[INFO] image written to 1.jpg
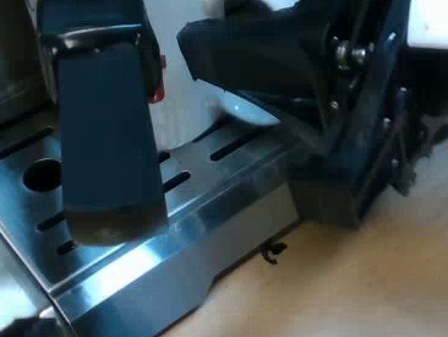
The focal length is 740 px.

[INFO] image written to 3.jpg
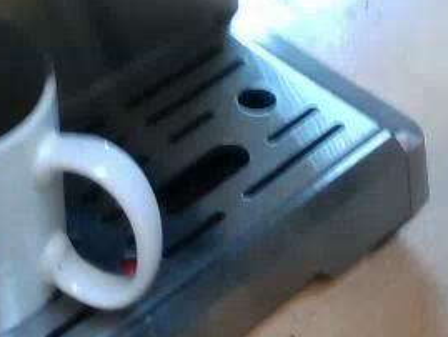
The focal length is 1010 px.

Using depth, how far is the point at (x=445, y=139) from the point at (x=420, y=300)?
around 112 mm
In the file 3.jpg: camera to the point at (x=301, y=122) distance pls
around 474 mm
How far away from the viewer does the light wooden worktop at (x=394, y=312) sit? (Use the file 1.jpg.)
around 344 mm
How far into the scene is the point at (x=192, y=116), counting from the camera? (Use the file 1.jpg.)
around 329 mm
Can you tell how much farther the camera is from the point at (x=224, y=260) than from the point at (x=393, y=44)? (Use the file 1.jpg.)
around 118 mm
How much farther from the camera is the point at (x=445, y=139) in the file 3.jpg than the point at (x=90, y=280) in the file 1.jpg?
256 mm
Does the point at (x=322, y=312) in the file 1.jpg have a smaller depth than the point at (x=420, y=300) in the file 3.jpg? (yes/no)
yes
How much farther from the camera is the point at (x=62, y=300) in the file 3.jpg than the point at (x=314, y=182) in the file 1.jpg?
194 mm
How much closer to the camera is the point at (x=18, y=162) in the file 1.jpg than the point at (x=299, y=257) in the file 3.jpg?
101 mm
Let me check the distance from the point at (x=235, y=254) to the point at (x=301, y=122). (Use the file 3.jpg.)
around 85 mm
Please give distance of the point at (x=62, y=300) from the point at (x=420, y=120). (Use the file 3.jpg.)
around 254 mm
